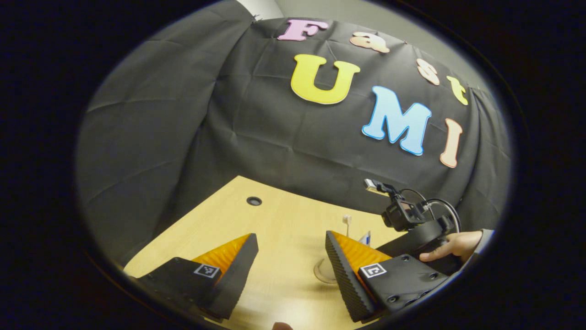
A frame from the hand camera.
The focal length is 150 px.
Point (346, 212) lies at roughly 27 inches from the camera.
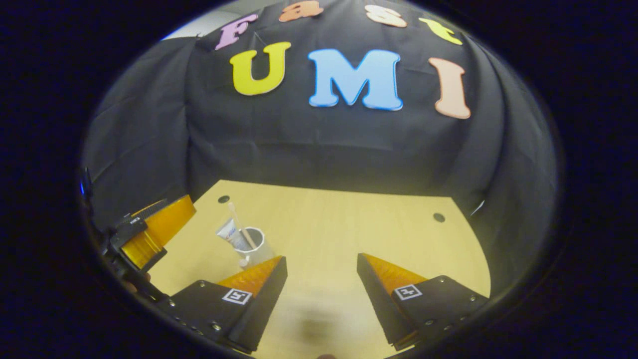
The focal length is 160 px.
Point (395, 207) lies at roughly 21 inches from the camera.
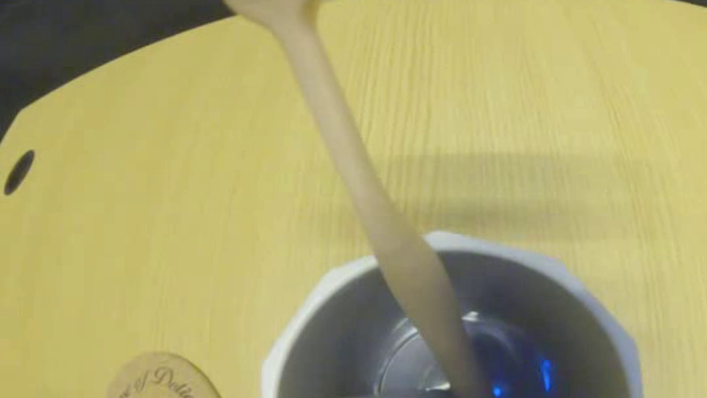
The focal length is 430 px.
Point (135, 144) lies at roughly 11 inches from the camera.
